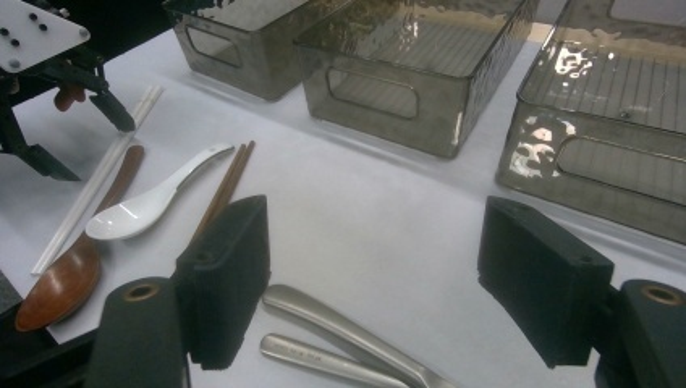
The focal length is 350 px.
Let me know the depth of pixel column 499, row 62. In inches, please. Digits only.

11.9

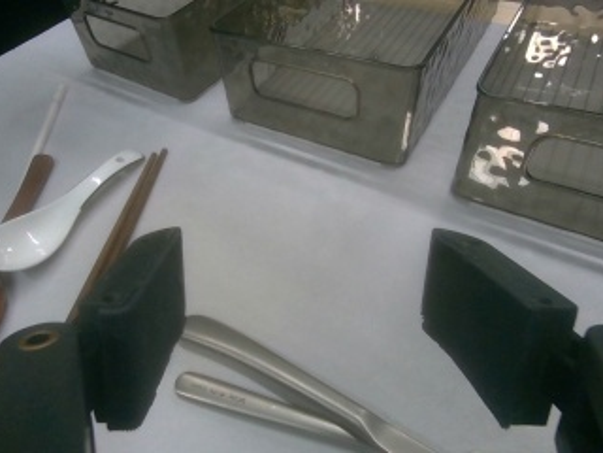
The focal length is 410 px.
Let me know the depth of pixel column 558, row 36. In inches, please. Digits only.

15.3

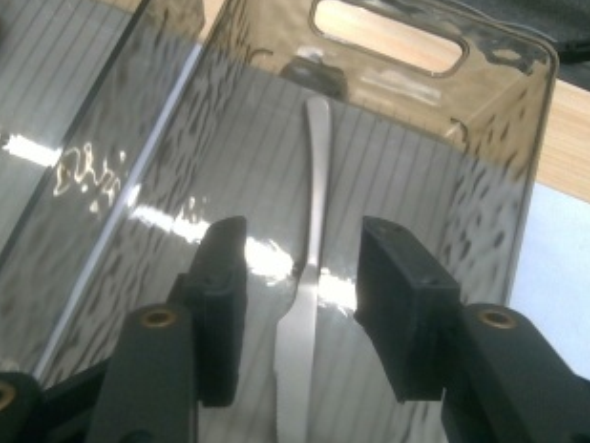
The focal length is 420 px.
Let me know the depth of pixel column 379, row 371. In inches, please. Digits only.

8.9

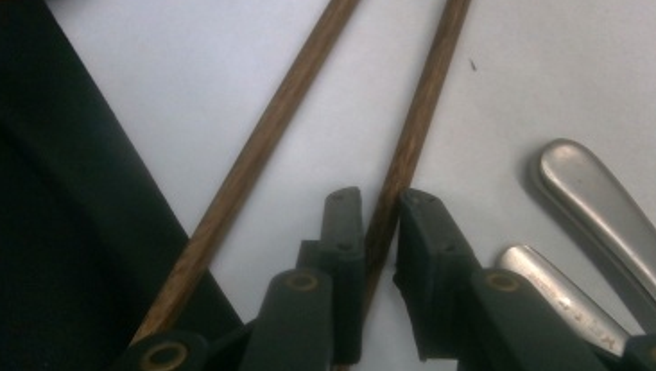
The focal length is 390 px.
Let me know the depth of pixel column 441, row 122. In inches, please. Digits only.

4.4

